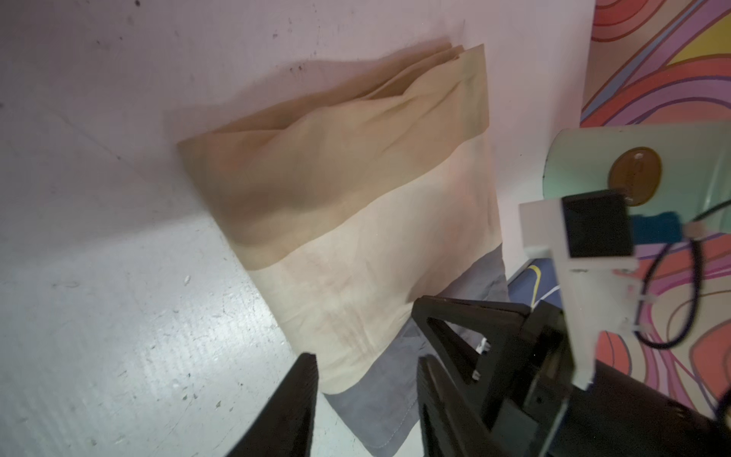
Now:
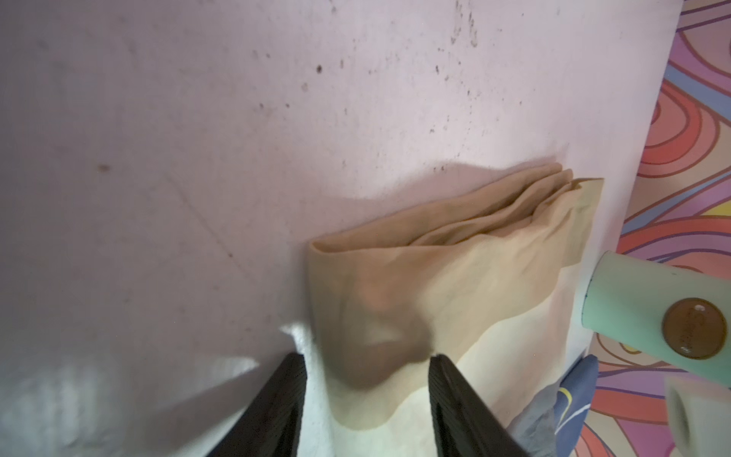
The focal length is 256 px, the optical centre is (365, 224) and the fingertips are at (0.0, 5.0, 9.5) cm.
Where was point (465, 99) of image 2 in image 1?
[304, 1]
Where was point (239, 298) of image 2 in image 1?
[139, 188]
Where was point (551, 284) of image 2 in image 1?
[442, 155]
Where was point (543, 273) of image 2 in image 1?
[427, 144]
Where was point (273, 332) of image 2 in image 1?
[178, 213]
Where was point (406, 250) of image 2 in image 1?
[250, 133]
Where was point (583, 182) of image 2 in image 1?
[463, 53]
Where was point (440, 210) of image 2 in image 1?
[302, 102]
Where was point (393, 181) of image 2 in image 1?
[249, 85]
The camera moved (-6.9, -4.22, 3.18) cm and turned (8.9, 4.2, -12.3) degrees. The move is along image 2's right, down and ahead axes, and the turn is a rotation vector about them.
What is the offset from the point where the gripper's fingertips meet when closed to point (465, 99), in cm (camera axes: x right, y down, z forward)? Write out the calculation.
Match in image 1: (304, 1)
Lens distortion: small
Without the rotation = (304, 1) rotated by (-8.9, -4.2, 12.3) degrees = (332, 52)
Parallax in x = 332 - 465 = -133 px
Pixels from centre = 332 - 365 = -33 px
Depth = (focal length × move right - pixels from centre × move ahead) / parallax = (256 × (-6.9) - (-33) × 3.18) / (-133) = (-1766.4 - (-104.94)) / (-133) = -1661.46 / (-133) = 12.5 cm
Right of the camera ≈ 4.9 cm
Down from the camera ≈ -5.7 cm
Offset = (right, down, depth) - fingertips = (4.9, -5.7, 12.5) - (0.0, 5.0, 9.5) = (4.9, -10.7, 3.0) cm
Would the fingertips close on that exact spot? no
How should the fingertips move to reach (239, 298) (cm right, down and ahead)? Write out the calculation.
Match in image 1: (139, 188)
Lens distortion: small
Without the rotation = (139, 188) rotated by (-8.9, -4.2, 12.3) degrees = (119, 175)
Parallax in y = 175 - 298 = -123 px
Pixels from centre = 175 - 224 = -49 px
Depth = (focal length × move down - pixels from centre × move ahead) / parallax = (256 × (-4.22) - (-49) × 3.18) / (-123) = (-1080.32 - (-155.82)) / (-123) = -924.5 / (-123) = 7.5 cm
Right of the camera ≈ -3.7 cm
Down from the camera ≈ 2.0 cm
Offset = (right, down, depth) - fingertips = (-3.7, 2.0, 7.5) - (0.0, 5.0, 9.5) = (-3.7, -3.0, -2.0) cm
Would the fingertips close on that exact spot? no
